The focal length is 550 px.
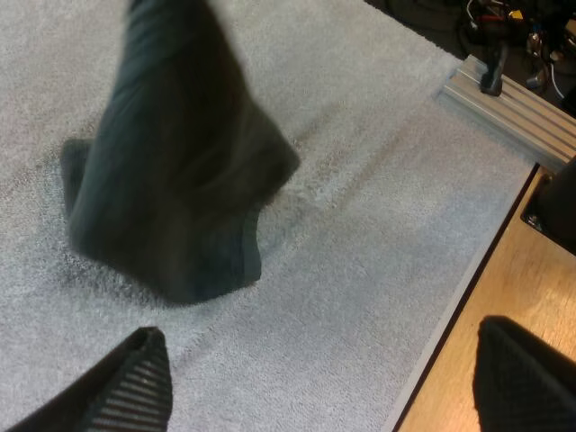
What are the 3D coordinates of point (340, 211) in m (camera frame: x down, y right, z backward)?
(-0.012, 0.035, -0.463)

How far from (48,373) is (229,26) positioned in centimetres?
37.9

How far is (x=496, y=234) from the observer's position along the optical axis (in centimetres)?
49.1

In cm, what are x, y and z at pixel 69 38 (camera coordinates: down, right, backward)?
(-17.0, -20.8, -50.1)

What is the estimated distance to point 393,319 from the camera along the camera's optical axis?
418 millimetres

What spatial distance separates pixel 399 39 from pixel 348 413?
0.427 meters

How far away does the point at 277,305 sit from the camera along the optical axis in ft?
1.314

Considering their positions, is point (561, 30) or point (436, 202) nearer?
point (436, 202)

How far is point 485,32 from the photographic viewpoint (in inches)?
42.88

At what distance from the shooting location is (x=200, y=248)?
387 millimetres

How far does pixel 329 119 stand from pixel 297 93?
0.042 metres

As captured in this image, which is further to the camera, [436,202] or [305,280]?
[436,202]

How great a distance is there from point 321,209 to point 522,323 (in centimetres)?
18.6

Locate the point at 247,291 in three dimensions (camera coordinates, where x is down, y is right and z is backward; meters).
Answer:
(0.048, -0.038, -0.401)

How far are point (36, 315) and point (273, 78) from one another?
305mm

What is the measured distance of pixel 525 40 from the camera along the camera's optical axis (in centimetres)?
110.7

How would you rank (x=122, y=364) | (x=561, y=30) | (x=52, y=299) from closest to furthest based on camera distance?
(x=122, y=364) → (x=52, y=299) → (x=561, y=30)

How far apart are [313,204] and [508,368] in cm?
37.5

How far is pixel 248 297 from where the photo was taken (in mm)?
399

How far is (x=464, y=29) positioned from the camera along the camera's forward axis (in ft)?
3.555

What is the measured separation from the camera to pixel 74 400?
0.072 meters

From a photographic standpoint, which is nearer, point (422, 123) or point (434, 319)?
point (434, 319)

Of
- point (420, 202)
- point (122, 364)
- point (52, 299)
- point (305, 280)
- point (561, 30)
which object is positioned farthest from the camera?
point (561, 30)
